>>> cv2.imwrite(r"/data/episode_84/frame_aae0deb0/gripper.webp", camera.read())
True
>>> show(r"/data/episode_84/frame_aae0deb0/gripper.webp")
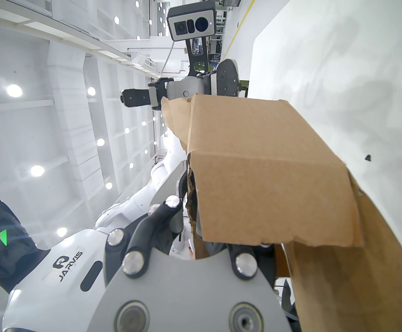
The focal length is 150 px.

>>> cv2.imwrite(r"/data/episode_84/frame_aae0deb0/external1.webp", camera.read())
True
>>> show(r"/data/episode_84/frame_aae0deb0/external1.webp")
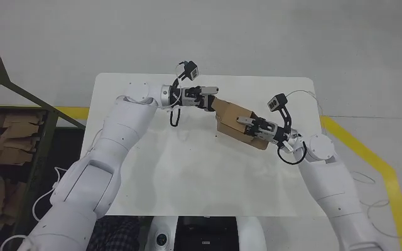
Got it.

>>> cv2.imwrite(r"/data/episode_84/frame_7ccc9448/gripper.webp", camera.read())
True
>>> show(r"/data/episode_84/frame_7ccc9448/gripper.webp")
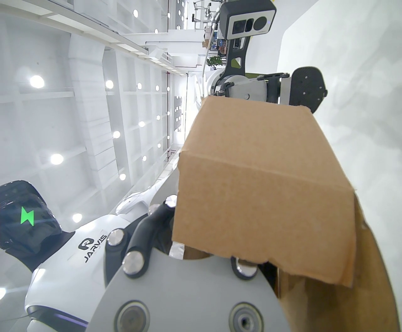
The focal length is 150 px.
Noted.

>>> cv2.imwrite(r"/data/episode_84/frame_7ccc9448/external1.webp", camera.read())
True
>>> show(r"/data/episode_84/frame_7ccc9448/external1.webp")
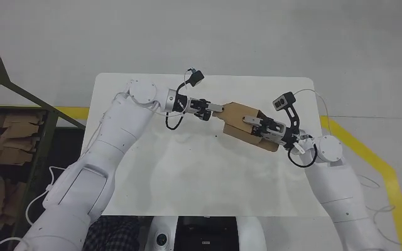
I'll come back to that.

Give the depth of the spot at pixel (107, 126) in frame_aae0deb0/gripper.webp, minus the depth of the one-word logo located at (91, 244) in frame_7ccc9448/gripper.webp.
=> 4.16 m
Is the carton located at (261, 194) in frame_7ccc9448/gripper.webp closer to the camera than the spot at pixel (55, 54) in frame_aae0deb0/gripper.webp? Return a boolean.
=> true
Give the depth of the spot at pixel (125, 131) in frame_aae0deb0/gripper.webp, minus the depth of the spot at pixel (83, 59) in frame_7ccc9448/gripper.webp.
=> 1.91 m
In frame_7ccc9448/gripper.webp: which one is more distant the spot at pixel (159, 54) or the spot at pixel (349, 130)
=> the spot at pixel (159, 54)
